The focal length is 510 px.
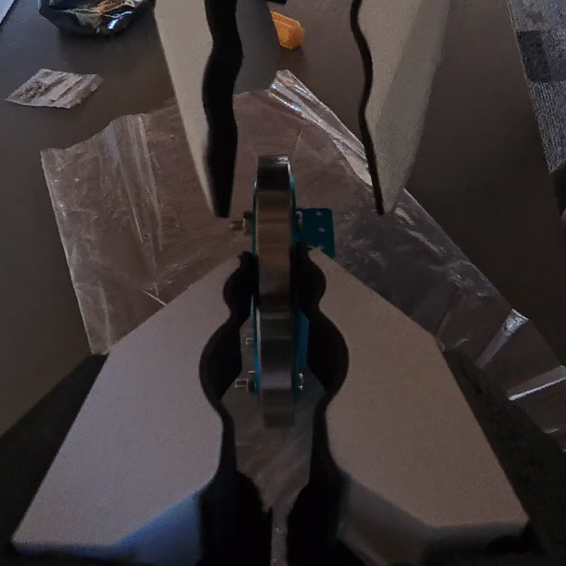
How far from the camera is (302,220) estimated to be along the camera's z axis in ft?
0.57

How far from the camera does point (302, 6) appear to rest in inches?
15.61

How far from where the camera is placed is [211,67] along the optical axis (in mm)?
154

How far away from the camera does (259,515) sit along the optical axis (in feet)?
0.60
